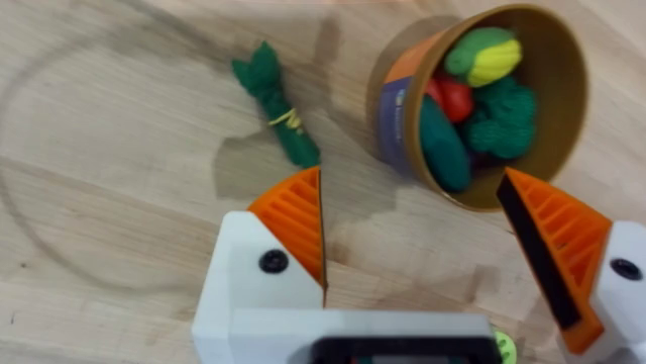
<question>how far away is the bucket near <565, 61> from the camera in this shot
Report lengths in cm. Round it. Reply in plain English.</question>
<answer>From the lens, the bucket near <565, 61> is about 27 cm away.</answer>
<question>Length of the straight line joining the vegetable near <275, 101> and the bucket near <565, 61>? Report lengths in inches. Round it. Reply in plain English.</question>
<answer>The distance from the vegetable near <275, 101> to the bucket near <565, 61> is 9 in.</answer>
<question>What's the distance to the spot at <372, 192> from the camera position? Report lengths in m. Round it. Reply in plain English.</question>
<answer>The estimated depth of the spot at <372, 192> from the camera is 0.34 m.</answer>
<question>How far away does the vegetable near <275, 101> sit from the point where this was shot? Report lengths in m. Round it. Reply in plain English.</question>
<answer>The range from the camera to the vegetable near <275, 101> is 0.29 m.</answer>
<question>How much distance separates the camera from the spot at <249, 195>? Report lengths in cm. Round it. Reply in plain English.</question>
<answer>The spot at <249, 195> has a depth from the camera of 31 cm.</answer>
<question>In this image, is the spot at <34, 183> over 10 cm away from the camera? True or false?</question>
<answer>true</answer>
